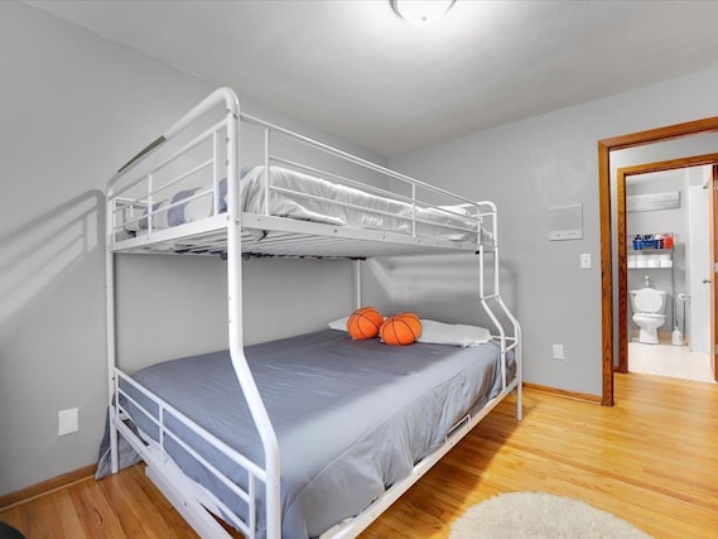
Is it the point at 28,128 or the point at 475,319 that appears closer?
the point at 28,128

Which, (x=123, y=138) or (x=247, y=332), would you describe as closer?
(x=123, y=138)

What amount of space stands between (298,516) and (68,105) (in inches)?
80.7

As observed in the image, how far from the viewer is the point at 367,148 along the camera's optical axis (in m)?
3.41

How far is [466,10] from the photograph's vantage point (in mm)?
1571

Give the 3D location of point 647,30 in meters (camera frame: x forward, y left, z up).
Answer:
(1.71, -1.50, 1.23)

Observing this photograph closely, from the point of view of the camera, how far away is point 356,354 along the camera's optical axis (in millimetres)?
2029

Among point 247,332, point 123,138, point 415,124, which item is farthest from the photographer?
point 415,124

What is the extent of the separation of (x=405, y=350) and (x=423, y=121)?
187 centimetres

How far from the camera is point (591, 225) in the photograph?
2460mm

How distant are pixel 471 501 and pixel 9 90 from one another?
270 centimetres

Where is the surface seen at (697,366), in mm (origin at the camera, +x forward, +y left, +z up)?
(3227, -3327, -955)

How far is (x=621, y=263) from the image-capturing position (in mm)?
3033

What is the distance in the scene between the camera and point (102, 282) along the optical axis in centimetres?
177

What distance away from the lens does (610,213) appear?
7.97 feet

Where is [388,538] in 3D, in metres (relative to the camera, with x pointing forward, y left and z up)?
(1.27, -0.11, -1.01)

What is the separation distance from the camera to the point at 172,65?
202 centimetres

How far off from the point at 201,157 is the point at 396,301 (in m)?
2.24

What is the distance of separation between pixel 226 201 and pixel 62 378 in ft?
4.62

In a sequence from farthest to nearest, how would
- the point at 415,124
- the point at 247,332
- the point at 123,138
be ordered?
the point at 415,124 → the point at 247,332 → the point at 123,138

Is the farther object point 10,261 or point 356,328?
point 356,328

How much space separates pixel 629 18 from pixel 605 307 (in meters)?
1.76

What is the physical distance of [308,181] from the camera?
3.84 ft
